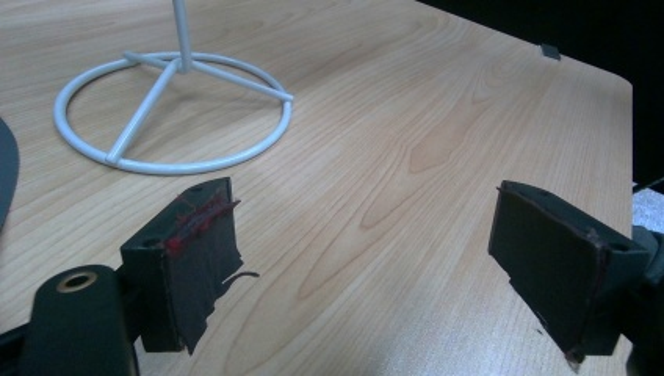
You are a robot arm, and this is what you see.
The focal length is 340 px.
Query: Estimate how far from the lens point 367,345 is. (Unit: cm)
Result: Roughly 13.0 cm
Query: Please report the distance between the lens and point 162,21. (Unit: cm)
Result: Roughly 30.7 cm
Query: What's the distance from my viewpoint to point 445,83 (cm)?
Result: Roughly 31.1 cm
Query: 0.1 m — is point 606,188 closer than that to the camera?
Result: No
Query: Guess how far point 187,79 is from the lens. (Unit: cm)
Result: Roughly 24.3 cm
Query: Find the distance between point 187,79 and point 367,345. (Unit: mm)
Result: Roughly 214 mm
